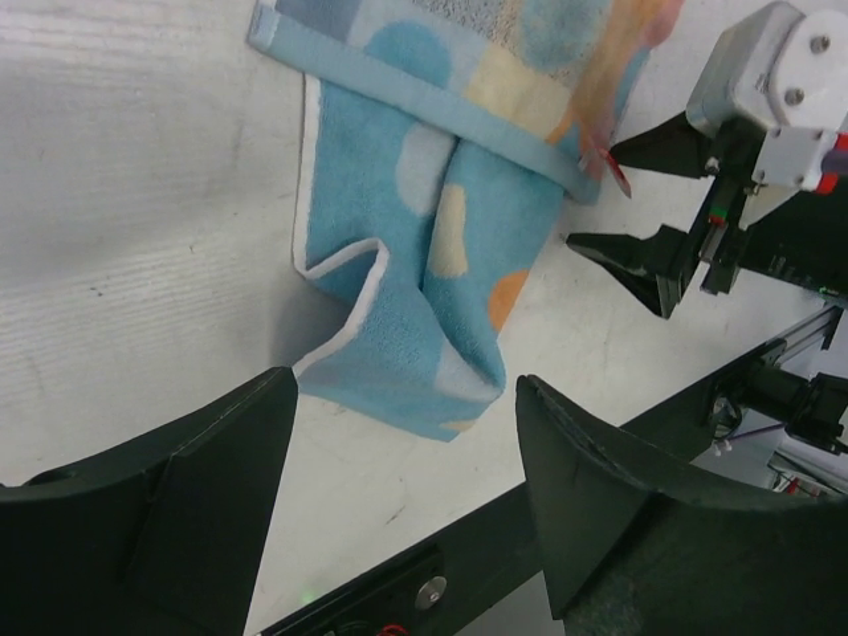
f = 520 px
end effector lateral offset to the towel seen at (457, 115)	0.8 in to the right
